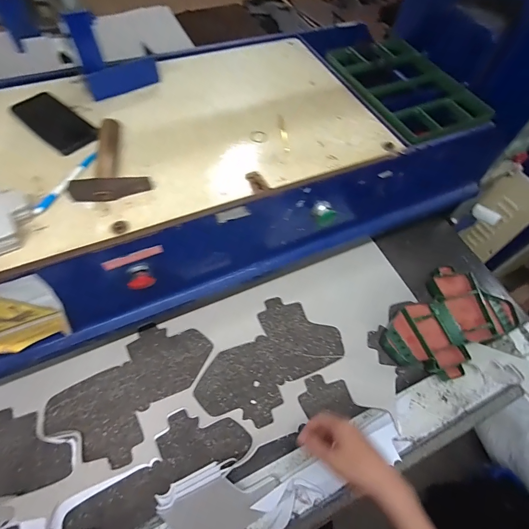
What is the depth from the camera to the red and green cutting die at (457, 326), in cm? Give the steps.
Edges: (476, 282), (396, 364)
Physical span across the view ≈ 25.5 cm
Span in the image = sqrt((476 - 396)^2 + (364 - 282)^2) = 115 px
Focal length ≈ 320 px
Distance = focal length * physical span / span in the image = 320 * 25.5 / 115 = 71.0 cm
